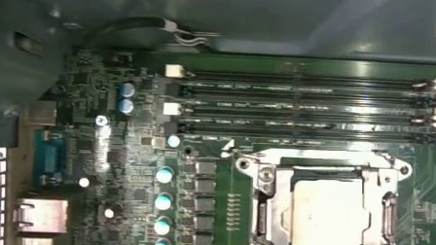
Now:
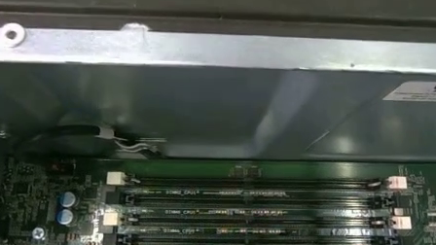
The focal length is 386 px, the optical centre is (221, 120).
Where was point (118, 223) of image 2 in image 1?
[177, 113]
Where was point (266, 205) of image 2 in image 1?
[313, 101]
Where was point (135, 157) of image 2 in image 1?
[187, 51]
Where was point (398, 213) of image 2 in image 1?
out of view
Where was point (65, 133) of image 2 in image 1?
[135, 25]
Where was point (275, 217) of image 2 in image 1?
[321, 112]
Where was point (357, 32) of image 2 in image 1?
out of view
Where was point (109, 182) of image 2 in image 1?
[168, 74]
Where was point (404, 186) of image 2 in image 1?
out of view
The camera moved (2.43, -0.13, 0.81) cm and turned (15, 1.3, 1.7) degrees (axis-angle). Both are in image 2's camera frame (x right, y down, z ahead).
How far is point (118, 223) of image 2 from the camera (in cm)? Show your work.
Match in image 1: (177, 113)
Lens distortion: small
Without the rotation = (177, 113) rotated by (-15, -1.3, -1.7) degrees = (168, 218)
Shift in x = 168 - 118 = 50 px
Pixels from centre = 168 - 221 = -53 px
Depth = (focal length * move right - pixels from centre * move ahead) / shift = (386 * 2.43 - (-53) * 0.81) / 50 = (937.98 - (-42.93)) / 50 = 980.91 / 50 = 19.6 cm
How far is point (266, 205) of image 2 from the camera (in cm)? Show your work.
Match in image 1: (313, 101)
Lens distortion: small
Without the rotation = (313, 101) rotated by (-15, -1.3, -1.7) degrees = (306, 200)
Shift in x = 306 - 266 = 40 px
Pixels from centre = 306 - 221 = 85 px
Depth = (focal length * move right - pixels from centre * move ahead) / shift = (386 * 2.43 - 85 * 0.81) / 40 = (937.98 - 68.85) / 40 = 869.13 / 40 = 21.7 cm
